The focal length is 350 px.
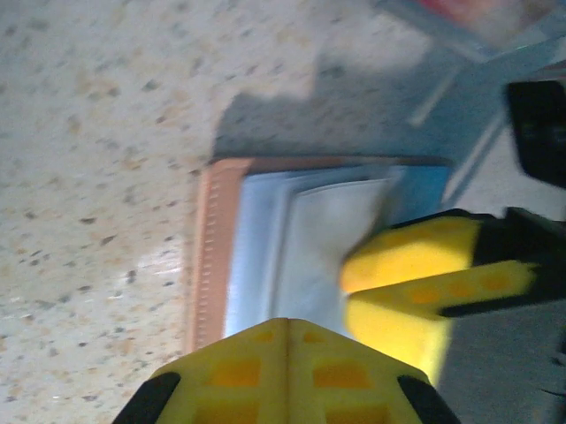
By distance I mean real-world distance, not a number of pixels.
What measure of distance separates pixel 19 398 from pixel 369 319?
0.353 feet

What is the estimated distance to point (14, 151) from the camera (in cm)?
7.3

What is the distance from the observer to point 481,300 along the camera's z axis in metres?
0.11

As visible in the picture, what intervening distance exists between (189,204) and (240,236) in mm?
20

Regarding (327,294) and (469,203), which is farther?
(469,203)

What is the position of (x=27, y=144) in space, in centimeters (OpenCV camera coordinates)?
(-5.5, -1.5, 7.4)

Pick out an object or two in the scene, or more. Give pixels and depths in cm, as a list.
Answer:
- table [89, 132]: 8.1 cm

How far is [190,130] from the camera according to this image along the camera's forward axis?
0.10m

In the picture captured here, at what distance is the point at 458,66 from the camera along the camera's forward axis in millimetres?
176

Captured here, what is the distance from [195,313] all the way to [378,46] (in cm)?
12.0

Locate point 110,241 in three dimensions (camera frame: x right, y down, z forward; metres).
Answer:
(-0.047, 0.008, 0.093)

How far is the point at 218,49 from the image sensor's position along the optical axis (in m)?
0.09

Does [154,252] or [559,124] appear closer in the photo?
[154,252]

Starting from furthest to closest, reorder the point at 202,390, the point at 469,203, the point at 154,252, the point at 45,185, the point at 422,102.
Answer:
the point at 469,203, the point at 422,102, the point at 154,252, the point at 45,185, the point at 202,390

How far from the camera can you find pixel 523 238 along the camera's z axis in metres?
0.15

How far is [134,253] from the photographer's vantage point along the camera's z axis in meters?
0.10

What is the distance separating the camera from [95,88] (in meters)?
0.08

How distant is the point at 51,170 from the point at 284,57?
2.85 inches
